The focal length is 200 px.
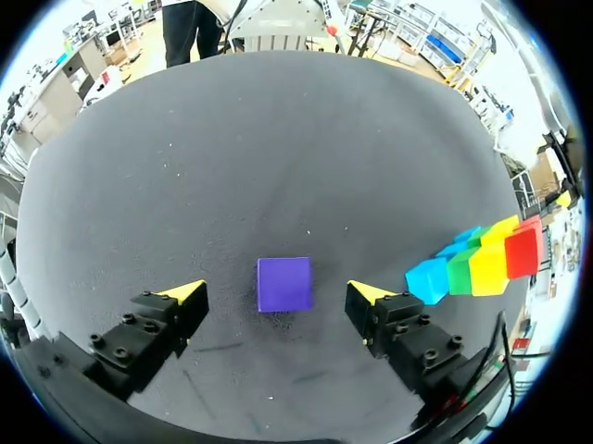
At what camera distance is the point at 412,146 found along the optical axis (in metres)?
0.182

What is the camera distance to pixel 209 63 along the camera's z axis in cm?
19.3

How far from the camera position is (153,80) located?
0.178 metres

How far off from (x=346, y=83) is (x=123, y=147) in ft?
0.899

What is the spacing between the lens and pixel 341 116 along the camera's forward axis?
179mm

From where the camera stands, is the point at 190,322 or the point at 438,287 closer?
the point at 190,322

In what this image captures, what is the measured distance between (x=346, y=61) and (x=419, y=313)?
0.333 metres

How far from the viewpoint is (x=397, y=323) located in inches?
2.47

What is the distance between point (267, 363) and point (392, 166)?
20.0 cm

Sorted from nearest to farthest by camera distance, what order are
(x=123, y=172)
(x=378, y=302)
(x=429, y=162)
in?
1. (x=378, y=302)
2. (x=123, y=172)
3. (x=429, y=162)

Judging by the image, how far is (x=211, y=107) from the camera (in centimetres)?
16.6

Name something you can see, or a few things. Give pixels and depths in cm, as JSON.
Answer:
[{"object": "purple cube", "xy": [284, 283], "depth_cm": 9.9}]

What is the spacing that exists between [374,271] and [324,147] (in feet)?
0.367

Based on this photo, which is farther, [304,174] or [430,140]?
[430,140]

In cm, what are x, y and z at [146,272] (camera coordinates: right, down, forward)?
(-10.3, 4.2, 11.6)

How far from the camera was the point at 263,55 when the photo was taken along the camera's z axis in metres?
0.207

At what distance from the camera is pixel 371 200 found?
0.152 m

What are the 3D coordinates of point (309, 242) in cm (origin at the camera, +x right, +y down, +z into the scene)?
(1.8, 1.9, 13.7)
